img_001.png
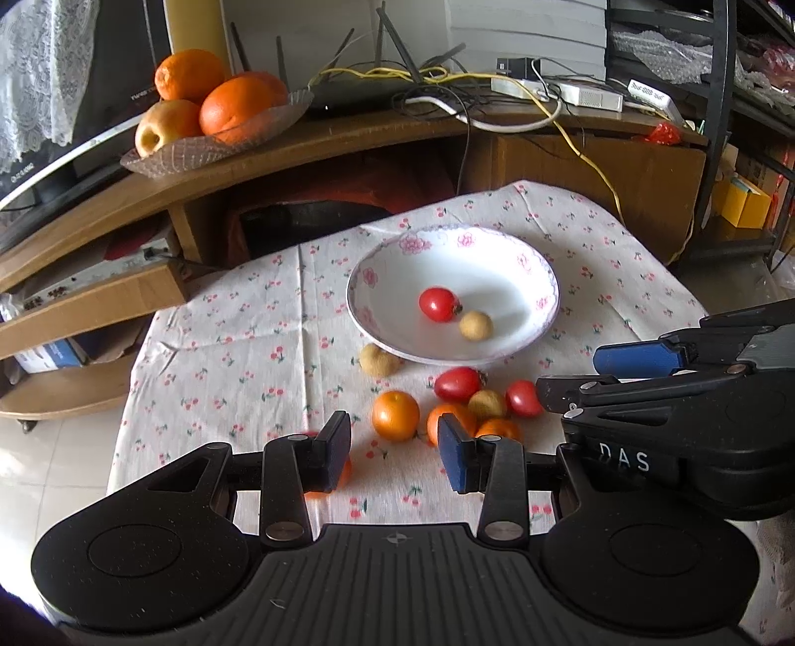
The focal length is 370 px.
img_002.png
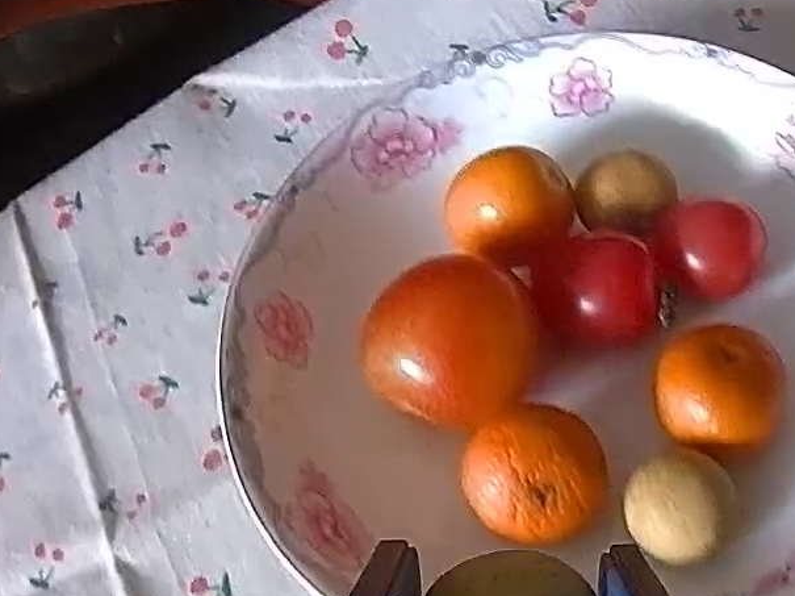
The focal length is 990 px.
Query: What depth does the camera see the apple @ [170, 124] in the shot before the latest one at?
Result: 28.9cm.
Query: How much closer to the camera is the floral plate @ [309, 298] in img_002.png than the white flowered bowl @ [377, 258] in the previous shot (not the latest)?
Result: 9.5cm.
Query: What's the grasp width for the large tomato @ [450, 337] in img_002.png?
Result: 4.1cm.
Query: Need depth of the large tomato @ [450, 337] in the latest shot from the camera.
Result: 22.3cm.
